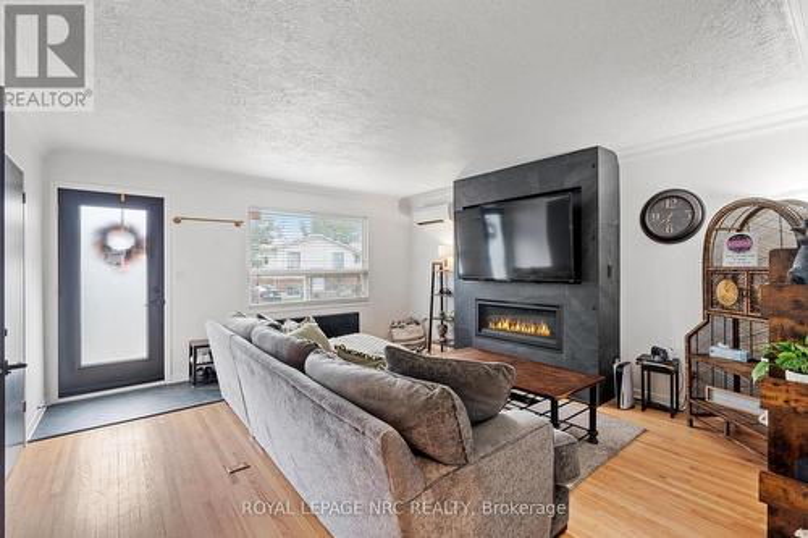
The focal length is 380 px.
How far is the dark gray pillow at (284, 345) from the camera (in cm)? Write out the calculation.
Edge pixels: (251, 332), (307, 357)
Physical size ≈ 35.2 cm
Size in pixels = √((307 - 251)² + (357 - 332)²) = 61 px
Depth = focal length × physical size / size in pixels = 380 × 35.2 / 61 = 219.3 cm
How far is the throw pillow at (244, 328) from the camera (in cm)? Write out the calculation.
Edge pixels: (222, 324), (266, 322)
Physical size ≈ 34.4 cm
Size in pixels = √((266 - 222)² + (324 - 322)²) = 44 px
Depth = focal length × physical size / size in pixels = 380 × 34.4 / 44 = 297.1 cm
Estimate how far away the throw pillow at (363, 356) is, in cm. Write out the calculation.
Edge pixels: (333, 349), (386, 366)
Physical size ≈ 35.3 cm
Size in pixels = √((386 - 333)² + (366 - 349)²) = 56 px
Depth = focal length × physical size / size in pixels = 380 × 35.3 / 56 = 239.5 cm
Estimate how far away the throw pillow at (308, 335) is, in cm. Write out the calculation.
Edge pixels: (291, 331), (333, 350)
Physical size ≈ 34.9 cm
Size in pixels = √((333 - 291)² + (350 - 331)²) = 46 px
Depth = focal length × physical size / size in pixels = 380 × 34.9 / 46 = 288.3 cm
